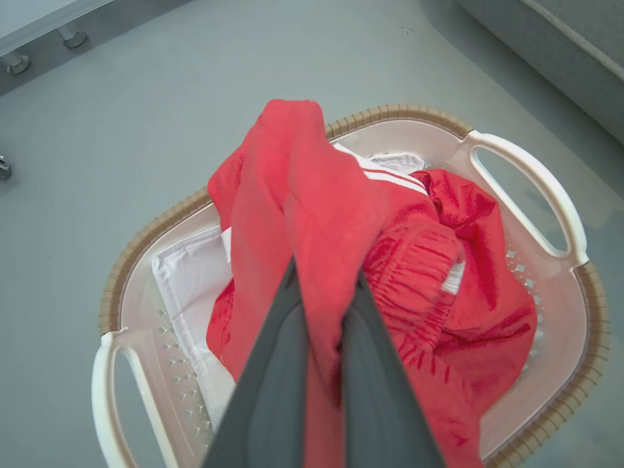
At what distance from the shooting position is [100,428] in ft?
0.537

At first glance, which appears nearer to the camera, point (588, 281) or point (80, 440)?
point (588, 281)

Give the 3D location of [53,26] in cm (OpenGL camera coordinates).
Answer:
(-35.9, 28.8, -41.5)

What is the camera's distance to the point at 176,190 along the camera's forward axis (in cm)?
39.5

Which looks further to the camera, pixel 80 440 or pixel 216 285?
pixel 80 440

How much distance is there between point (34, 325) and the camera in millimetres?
354

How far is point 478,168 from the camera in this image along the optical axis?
9.38 inches

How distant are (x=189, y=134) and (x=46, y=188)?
199mm

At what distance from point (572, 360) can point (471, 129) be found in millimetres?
165

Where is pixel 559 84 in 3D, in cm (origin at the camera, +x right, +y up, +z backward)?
(29.9, 18.0, -36.4)

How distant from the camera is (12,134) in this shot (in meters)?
0.436

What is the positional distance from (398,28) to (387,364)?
534 millimetres

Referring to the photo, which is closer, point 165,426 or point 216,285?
point 165,426

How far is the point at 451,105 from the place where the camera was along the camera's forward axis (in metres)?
0.415

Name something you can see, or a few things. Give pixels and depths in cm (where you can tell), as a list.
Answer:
- basket (393, 112): 23.9 cm
- plain red garment (294, 168)
- white liner (187, 272): 24.8 cm

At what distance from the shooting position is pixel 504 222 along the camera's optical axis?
24.0 cm

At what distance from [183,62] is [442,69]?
1.235 ft

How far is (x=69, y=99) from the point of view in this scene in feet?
1.476
